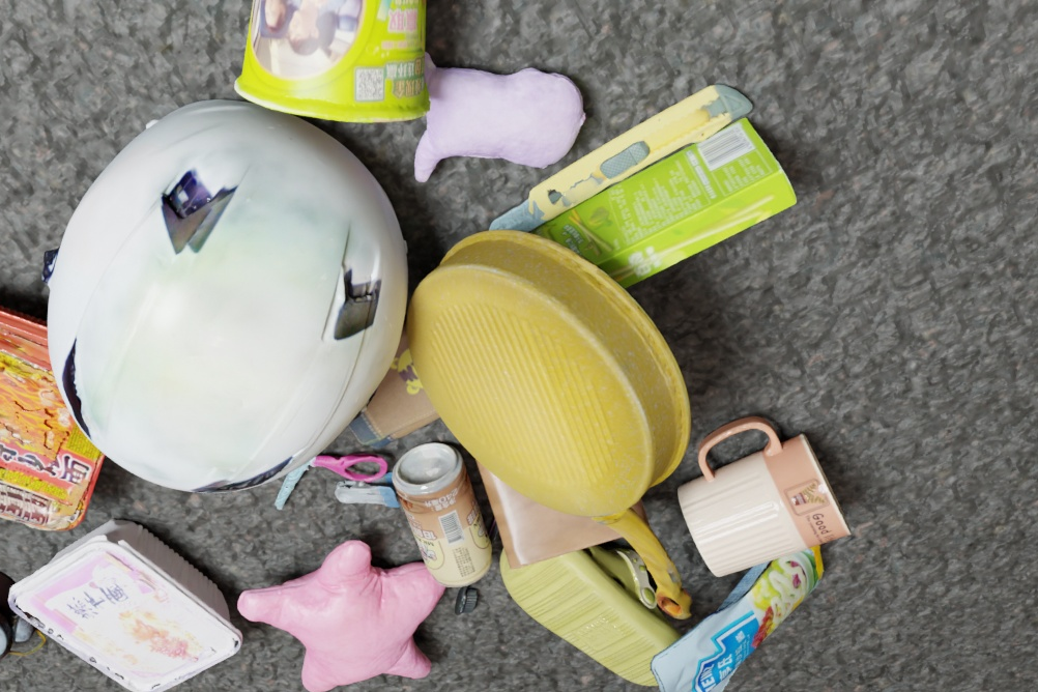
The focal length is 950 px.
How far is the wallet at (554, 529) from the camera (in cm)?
74.6
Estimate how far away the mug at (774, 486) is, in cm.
74.5
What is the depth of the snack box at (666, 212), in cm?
60.0
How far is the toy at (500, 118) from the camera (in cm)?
58.8
